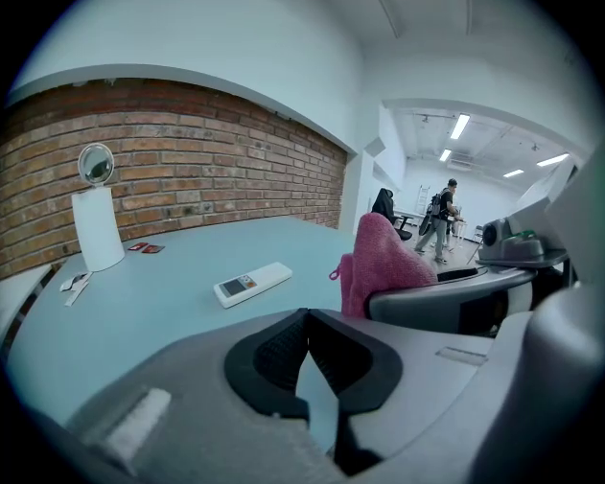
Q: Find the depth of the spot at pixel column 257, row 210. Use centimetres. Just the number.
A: 84
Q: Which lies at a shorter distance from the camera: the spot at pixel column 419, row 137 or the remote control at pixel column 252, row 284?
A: remote control at pixel column 252, row 284
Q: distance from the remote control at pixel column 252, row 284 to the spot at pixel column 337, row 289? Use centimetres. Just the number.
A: 17
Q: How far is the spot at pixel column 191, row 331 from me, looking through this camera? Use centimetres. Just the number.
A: 16
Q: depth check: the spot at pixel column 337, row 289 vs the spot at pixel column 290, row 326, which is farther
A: spot at pixel column 337, row 289
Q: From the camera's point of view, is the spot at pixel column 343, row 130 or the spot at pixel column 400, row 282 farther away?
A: spot at pixel column 343, row 130
